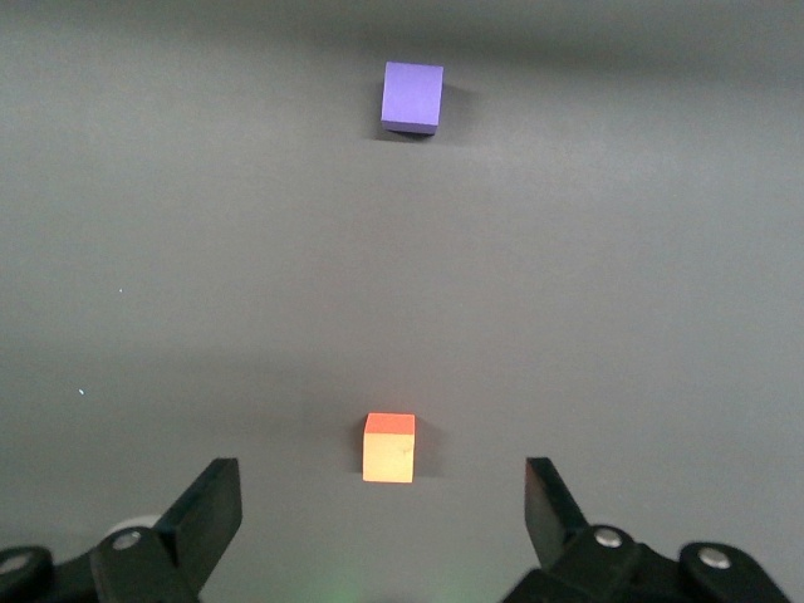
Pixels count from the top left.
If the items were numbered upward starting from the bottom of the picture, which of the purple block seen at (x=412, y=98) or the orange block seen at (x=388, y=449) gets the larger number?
The purple block.
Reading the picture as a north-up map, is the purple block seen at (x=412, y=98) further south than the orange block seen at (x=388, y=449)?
No.
